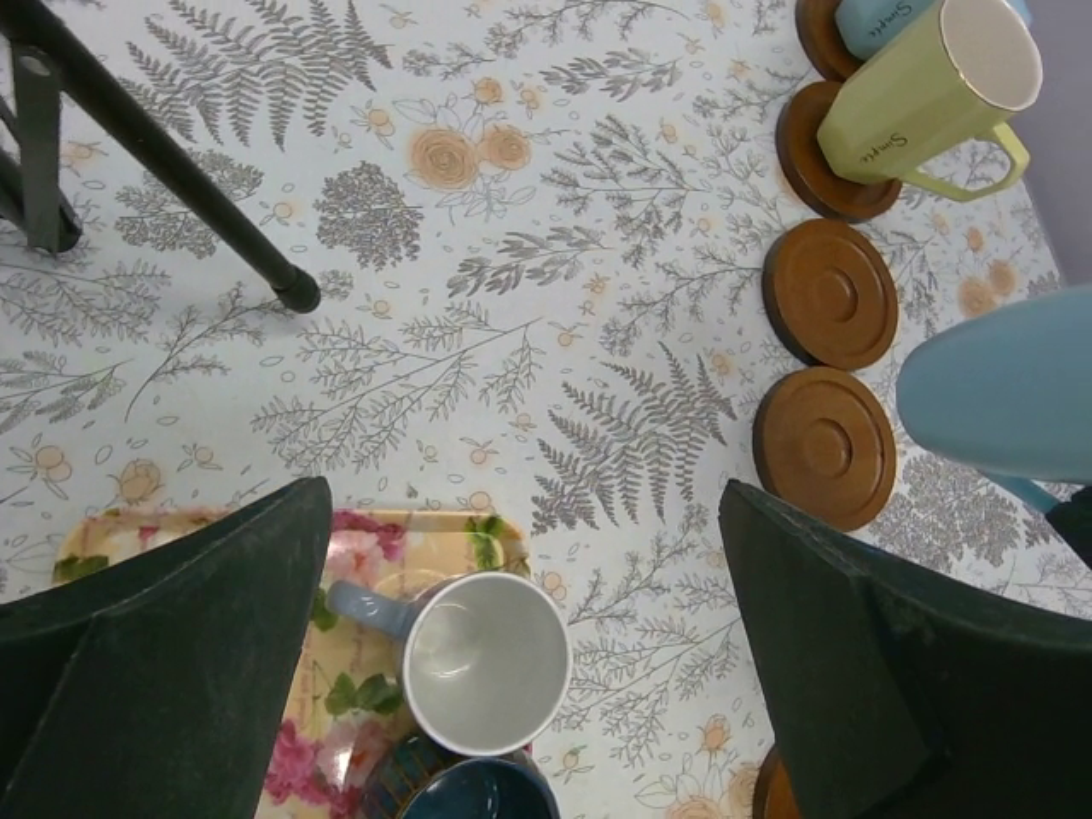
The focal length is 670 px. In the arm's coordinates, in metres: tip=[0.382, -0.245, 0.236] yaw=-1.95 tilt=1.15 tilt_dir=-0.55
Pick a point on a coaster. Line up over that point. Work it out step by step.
Coaster: at (816, 151)
Going straight down, the gripper lands at: (384, 544)
Error right in the picture ≈ 0.286 m
Error up in the picture ≈ 0.285 m
Picture right, in the arm's axes = (cos(yaw), sin(yaw)) = (cos(-1.95), sin(-1.95)) = (-0.370, -0.929)
Picture up, in the arm's axes = (-sin(yaw), cos(yaw)) = (0.929, -0.370)
Move = error right × picture right + error up × picture up = 0.286 × (-0.370, -0.929) + 0.285 × (0.929, -0.370) = (0.159, -0.371) m
Target = tip + move = (0.382, -0.245) + (0.159, -0.371) = (0.541, -0.616) m
Distance to move = √(0.159² + (-0.371)²) = 0.404 m
Lined up already (within 0.02 m)? 0.404 ≥ 0.02, so no
